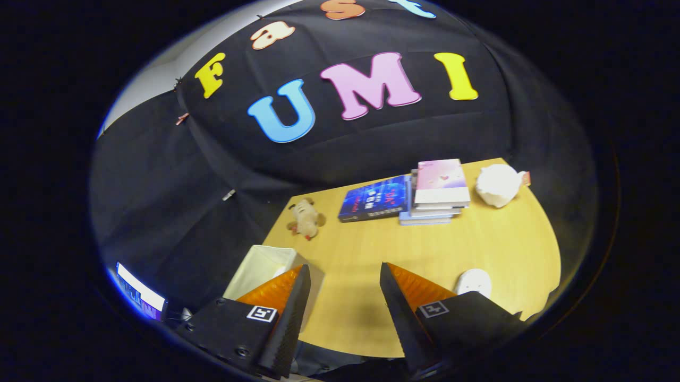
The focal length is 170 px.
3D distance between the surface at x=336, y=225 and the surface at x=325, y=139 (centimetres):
46
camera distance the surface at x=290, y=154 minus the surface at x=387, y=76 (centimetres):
35
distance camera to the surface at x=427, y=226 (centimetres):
49
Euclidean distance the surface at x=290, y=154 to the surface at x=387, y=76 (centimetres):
66
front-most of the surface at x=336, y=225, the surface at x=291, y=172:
surface at x=336, y=225
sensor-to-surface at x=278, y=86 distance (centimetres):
63
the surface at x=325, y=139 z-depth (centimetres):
79
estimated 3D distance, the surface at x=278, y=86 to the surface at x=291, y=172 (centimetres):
56
